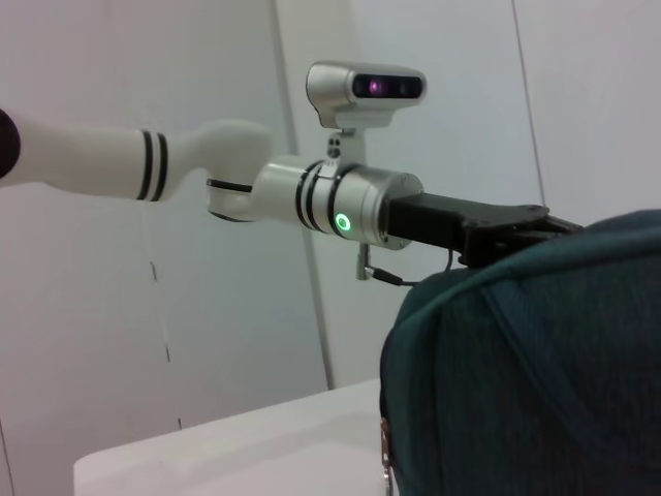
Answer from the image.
**Who's closer to the camera, point (283, 352) or the bag at (537, 363)?**
The bag at (537, 363) sits closer.

**What's the camera's distance to point (69, 298)?**
Maybe 1.42m.

**I'd like to know the distance between the bag at (537, 363) and point (185, 253).**
My estimate is 1.28m.

**Need depth of point (339, 114) from the camera.**
Depth: 0.47m.

**Kindly provide the distance between point (339, 114) and point (69, 298).**
About 1.15m apart.

**From this vantage point, how far off is point (403, 156)?**
About 1.08m from the camera.

